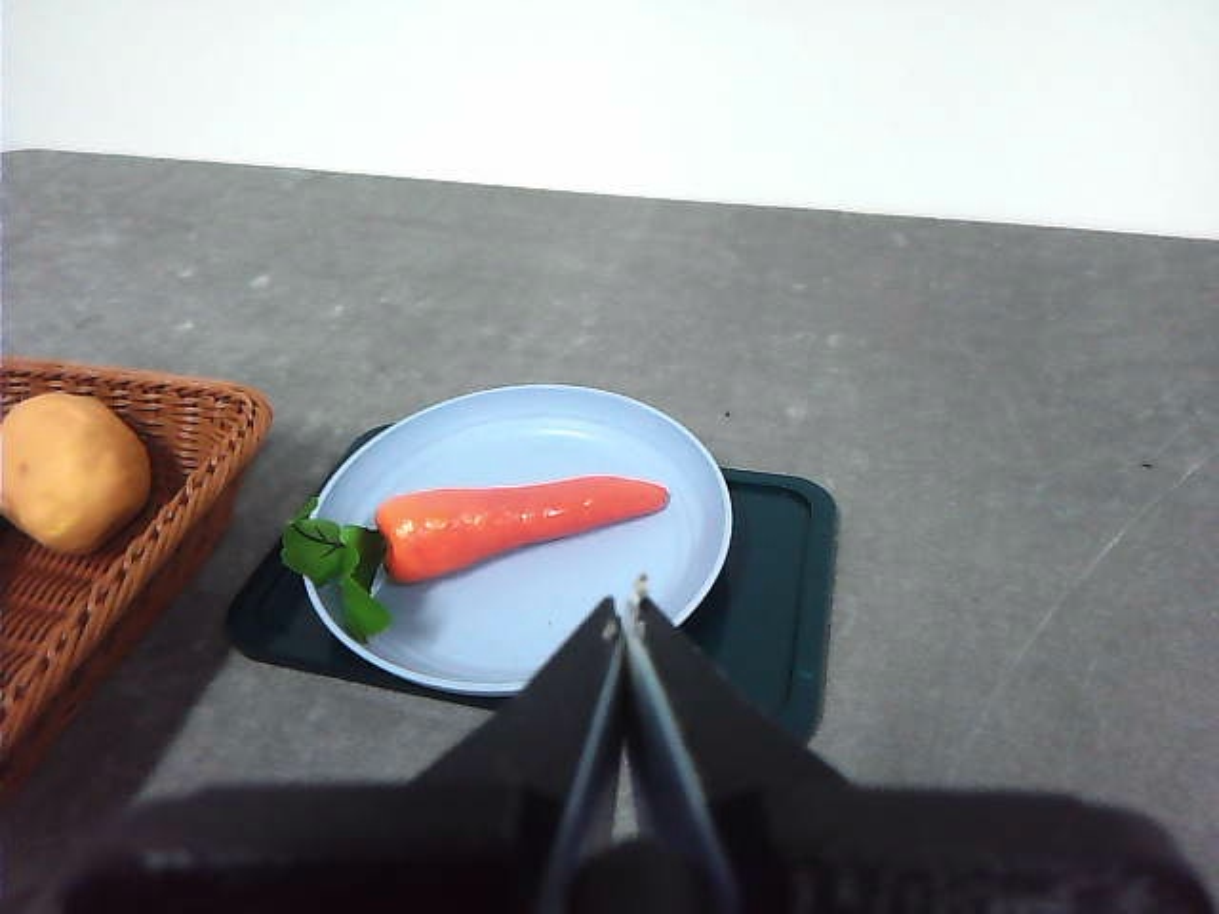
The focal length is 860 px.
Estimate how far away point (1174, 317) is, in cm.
56.9
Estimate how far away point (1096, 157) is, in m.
0.63
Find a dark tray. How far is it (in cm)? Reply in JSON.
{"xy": [759, 623], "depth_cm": 38.5}
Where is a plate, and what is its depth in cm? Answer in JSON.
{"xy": [477, 629], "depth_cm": 38.3}
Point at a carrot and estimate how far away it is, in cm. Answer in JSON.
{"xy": [439, 532], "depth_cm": 38.4}
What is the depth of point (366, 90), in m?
0.74
